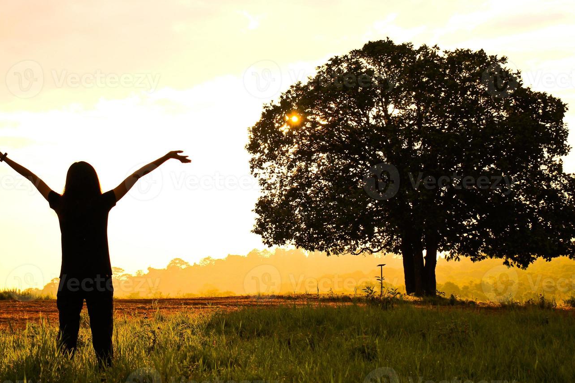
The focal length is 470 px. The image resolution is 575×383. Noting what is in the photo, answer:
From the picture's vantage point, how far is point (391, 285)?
1918cm

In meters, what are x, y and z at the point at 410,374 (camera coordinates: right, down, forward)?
(1.74, 2.60, 6.64)

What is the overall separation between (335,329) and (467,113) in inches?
605

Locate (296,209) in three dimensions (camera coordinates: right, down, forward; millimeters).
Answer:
(447, 898, 24005)

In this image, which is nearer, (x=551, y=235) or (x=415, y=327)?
(x=415, y=327)

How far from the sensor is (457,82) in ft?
72.8

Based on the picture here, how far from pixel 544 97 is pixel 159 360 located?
21.8 meters

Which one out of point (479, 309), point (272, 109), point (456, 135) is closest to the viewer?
point (479, 309)

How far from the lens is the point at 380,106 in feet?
78.8

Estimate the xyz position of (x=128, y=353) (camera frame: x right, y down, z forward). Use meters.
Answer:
(-2.37, 2.42, 7.03)

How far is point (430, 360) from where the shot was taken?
287 inches

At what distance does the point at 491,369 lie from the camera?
7.06 meters

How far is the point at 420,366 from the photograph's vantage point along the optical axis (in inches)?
277

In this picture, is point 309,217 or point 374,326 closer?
point 374,326

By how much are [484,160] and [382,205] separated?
5091 millimetres

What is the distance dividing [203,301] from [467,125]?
13.7 m

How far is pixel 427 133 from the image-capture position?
20.5 m

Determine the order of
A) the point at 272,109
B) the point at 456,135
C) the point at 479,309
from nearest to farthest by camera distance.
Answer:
1. the point at 479,309
2. the point at 456,135
3. the point at 272,109

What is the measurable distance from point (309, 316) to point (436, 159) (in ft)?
40.3

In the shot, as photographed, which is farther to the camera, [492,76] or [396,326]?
[492,76]

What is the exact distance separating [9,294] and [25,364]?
47.7 feet

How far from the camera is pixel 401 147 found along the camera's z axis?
69.9 ft

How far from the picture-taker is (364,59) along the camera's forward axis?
2406 centimetres
